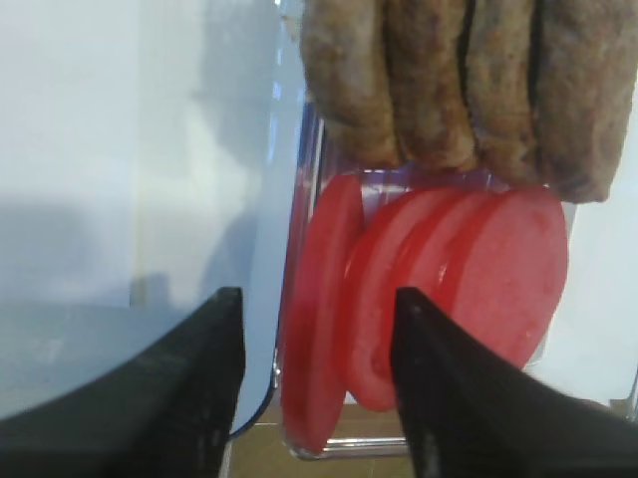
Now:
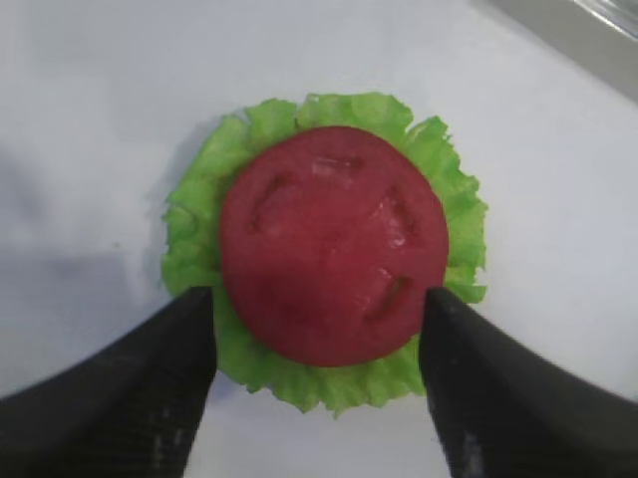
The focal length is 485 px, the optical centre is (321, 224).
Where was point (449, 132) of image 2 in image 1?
out of view
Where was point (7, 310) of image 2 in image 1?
out of view
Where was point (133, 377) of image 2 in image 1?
on the gripper
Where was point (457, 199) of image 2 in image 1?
out of view
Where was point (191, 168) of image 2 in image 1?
out of view
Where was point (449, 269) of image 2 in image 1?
out of view
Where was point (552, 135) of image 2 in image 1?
out of view
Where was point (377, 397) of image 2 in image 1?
out of view
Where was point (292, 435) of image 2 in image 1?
out of view
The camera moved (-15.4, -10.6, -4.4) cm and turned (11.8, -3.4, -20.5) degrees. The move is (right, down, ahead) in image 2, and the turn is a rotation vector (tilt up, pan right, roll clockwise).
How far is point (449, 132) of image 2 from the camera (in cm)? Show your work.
Match in image 1: out of view, so can't triangulate
Depth by eye ≈ 19.6 cm
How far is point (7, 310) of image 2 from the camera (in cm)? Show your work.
Match in image 1: out of view, so can't triangulate
Depth by eye ≈ 18.4 cm
